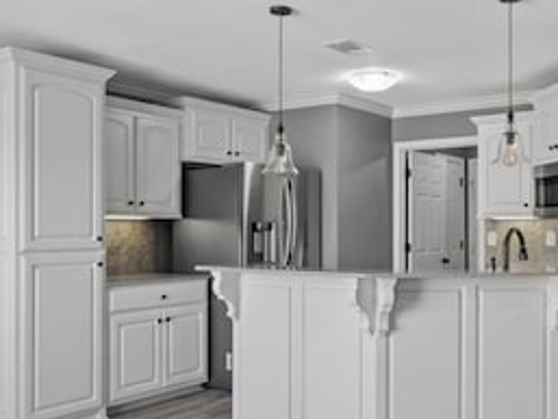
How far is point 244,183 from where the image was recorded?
5.54m

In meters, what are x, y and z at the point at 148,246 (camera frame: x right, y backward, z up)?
(-1.04, -5.96, -0.30)

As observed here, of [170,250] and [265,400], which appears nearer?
[265,400]

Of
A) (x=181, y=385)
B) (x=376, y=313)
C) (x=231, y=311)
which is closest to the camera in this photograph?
(x=376, y=313)

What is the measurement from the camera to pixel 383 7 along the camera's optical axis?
144 inches

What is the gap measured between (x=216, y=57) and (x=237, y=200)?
1204 mm

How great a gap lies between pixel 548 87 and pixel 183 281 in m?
3.03

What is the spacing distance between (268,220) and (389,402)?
2341 millimetres

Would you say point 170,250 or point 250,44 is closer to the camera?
point 250,44

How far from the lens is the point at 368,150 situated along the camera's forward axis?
6.33 metres

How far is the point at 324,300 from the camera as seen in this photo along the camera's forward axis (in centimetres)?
372

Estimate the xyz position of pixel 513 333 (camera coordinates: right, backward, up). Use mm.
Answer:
(1217, -3568, -641)

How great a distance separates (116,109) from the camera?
17.1 ft

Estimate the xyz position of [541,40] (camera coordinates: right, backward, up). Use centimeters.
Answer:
(158, -416, 102)

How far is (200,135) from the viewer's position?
576 cm

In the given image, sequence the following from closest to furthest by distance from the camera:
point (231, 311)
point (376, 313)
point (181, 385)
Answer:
point (376, 313) → point (231, 311) → point (181, 385)

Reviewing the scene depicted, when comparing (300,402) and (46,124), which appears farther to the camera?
(46,124)

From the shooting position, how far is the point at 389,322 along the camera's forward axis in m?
3.51

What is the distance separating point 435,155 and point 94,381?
382 centimetres

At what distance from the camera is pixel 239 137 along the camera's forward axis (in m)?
6.07

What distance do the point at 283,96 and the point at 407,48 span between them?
6.04 feet

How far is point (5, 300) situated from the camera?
173 inches

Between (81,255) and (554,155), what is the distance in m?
3.20
